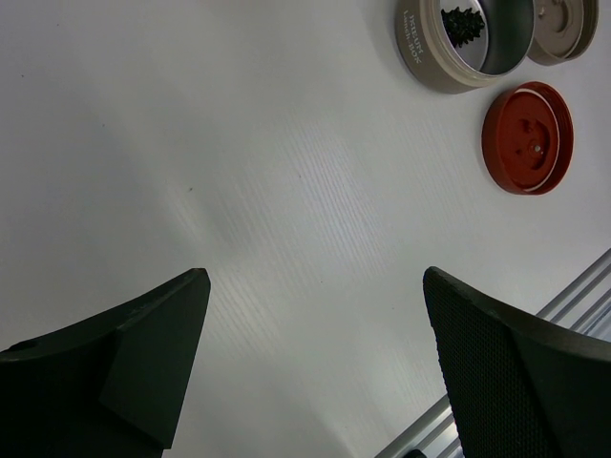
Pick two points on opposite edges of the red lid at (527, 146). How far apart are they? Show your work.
True size ≈ 11.6 cm
Edge pixels: (527, 83), (527, 194)
Size in pixels = 194 - 83 = 111 px
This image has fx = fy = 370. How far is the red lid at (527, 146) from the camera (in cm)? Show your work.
Distance = focal length · true size / size in pixels = 370 · 11.6 / 111 = 38.7 cm
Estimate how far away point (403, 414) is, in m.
0.365
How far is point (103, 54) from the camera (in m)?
0.247
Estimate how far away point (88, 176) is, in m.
0.248
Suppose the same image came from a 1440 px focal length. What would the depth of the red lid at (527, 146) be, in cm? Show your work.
Distance = focal length · true size / size in pixels = 1440 · 11.6 / 111 = 150.5 cm
